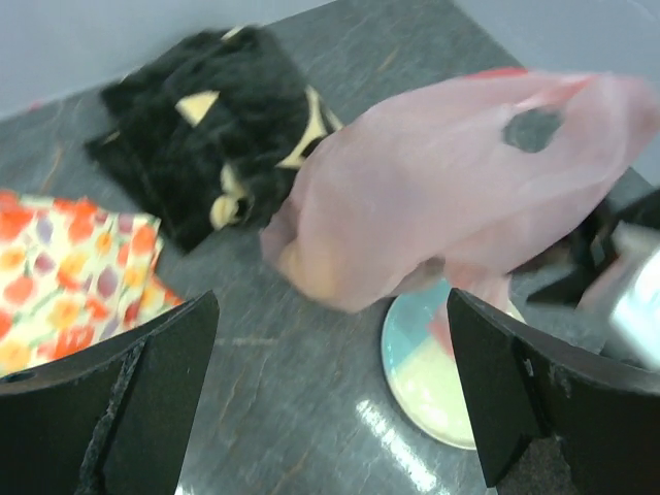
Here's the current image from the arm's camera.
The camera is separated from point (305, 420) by 42 cm.
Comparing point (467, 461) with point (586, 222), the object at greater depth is point (467, 461).
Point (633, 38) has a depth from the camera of 67 cm.
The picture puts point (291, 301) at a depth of 47 cm.
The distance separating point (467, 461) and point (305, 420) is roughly 19 cm.
